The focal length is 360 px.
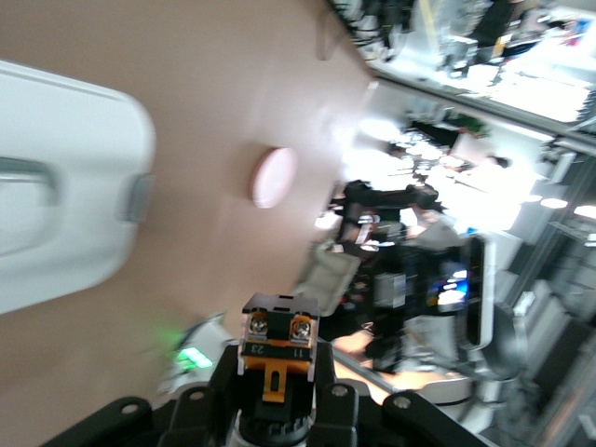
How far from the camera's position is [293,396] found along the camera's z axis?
140 millimetres

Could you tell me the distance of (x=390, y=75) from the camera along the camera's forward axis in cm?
136.4

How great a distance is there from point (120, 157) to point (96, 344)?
0.50 metres

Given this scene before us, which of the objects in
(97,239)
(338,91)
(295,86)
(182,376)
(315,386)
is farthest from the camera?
(338,91)

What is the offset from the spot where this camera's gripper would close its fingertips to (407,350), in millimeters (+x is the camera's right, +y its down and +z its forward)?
(124, 69, 218)

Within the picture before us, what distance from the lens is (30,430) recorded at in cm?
66.6

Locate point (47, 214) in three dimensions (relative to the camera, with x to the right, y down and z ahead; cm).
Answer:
(-24.8, -1.3, 35.1)

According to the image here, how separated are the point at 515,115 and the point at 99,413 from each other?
135.5 centimetres

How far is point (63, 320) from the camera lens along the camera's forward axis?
62.1 cm

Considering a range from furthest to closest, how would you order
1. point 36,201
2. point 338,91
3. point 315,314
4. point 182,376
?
point 338,91 → point 182,376 → point 36,201 → point 315,314

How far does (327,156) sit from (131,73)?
3.046 ft

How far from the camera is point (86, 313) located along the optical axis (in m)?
0.66

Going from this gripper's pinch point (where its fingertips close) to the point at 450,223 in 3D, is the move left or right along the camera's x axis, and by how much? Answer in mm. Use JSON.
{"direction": "right", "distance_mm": 178}

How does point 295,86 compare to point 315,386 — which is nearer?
point 315,386

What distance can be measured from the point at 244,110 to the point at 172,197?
0.26m

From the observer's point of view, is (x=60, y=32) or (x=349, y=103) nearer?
(x=60, y=32)

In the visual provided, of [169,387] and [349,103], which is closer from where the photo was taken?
[169,387]

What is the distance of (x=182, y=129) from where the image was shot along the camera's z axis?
67.4 centimetres

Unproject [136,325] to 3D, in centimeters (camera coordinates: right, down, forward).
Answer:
(-37.0, 22.0, 80.7)

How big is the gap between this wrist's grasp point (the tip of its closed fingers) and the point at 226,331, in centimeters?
117.4

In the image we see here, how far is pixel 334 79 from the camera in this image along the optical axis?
3.786 ft

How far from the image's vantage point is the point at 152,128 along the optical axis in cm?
60.9

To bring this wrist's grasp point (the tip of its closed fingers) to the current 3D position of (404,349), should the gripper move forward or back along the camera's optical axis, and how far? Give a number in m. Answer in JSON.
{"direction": "forward", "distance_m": 0.219}

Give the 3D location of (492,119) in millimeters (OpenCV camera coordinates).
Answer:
(636, -359, 1191)

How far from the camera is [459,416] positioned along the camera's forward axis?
17.89 inches

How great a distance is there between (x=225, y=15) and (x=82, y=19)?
272 millimetres

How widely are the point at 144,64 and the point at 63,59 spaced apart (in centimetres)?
12.2
